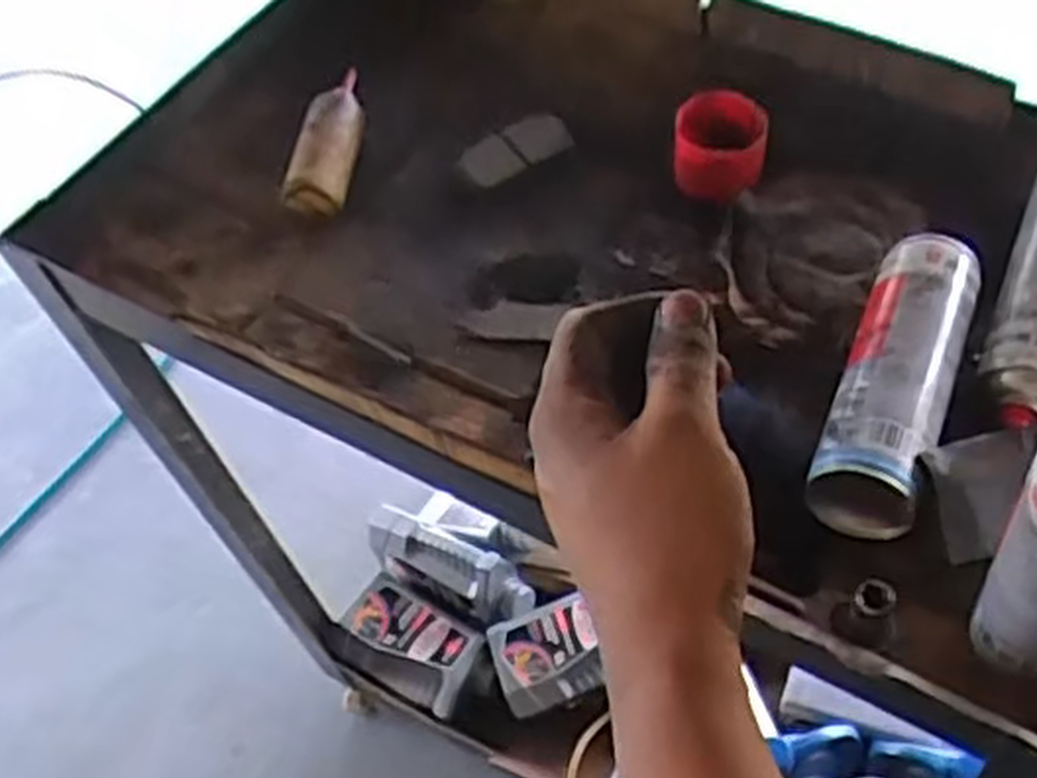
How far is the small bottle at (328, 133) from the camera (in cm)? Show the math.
Edge pixels: (352, 67), (306, 214)
Actual span: about 12.0 cm
Span in the image = sqrt((352 - 306)^2 + (214 - 67)^2) = 154 px
Focal length: about 1130 px
Distance from the camera = focal length * actual span / span in the image = 1130 * 12.0 / 154 = 88.1 cm
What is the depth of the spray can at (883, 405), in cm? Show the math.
Edge pixels: (943, 234), (848, 536)
Actual span: about 19.2 cm
Span in the image = sqrt((943 - 848)^2 + (536 - 234)^2) = 317 px
Distance from the camera = focal length * actual span / span in the image = 1130 * 19.2 / 317 = 68.4 cm
